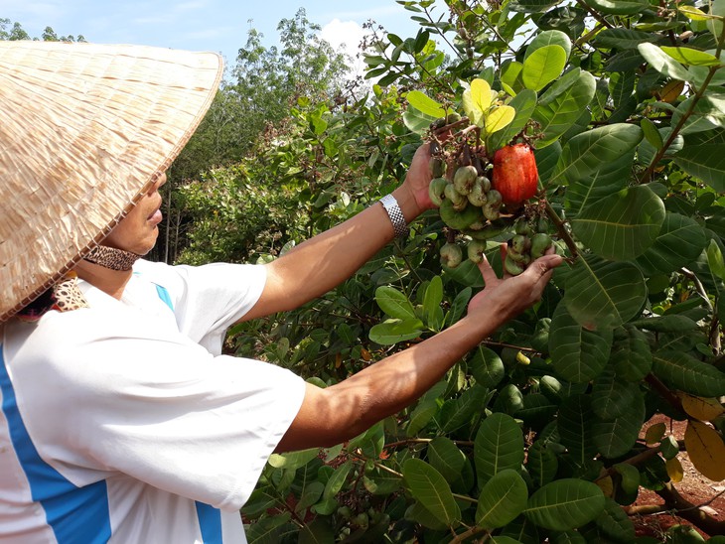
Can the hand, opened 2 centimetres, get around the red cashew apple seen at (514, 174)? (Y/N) N
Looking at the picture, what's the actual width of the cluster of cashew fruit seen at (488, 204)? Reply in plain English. The real width of the cluster of cashew fruit seen at (488, 204) is roughly 13.4 centimetres.
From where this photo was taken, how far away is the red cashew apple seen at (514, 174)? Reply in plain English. The red cashew apple seen at (514, 174) is at a depth of 116.7 centimetres.
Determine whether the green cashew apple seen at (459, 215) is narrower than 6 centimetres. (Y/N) Y
